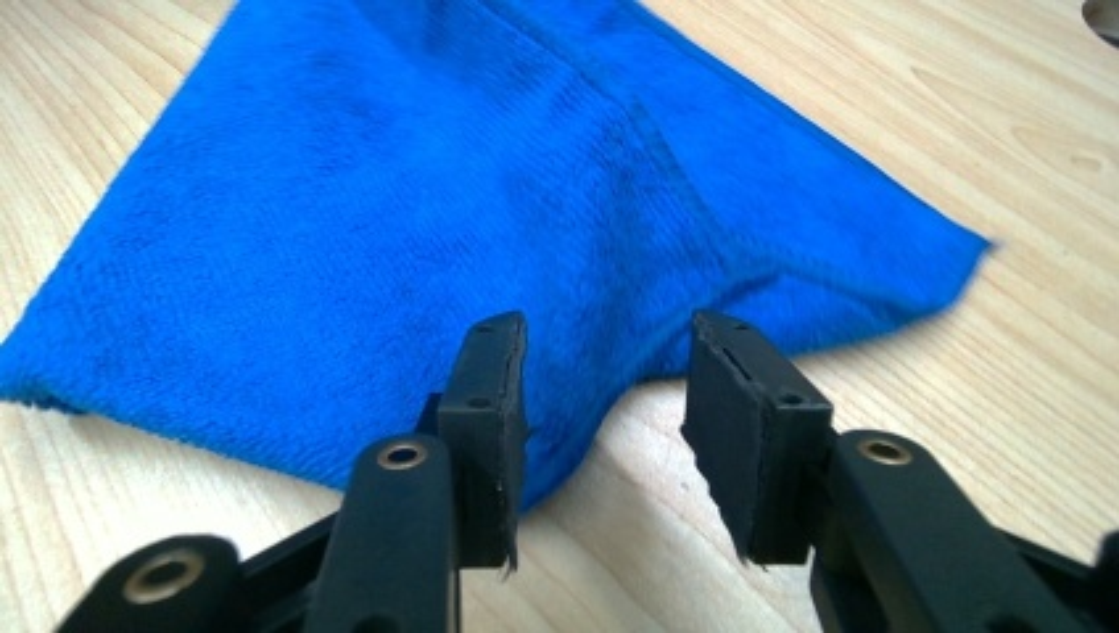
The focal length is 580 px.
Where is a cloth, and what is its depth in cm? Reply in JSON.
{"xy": [463, 199], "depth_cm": 15.8}
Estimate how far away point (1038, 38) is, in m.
0.222
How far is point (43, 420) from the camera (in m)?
0.127
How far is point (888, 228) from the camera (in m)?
0.163
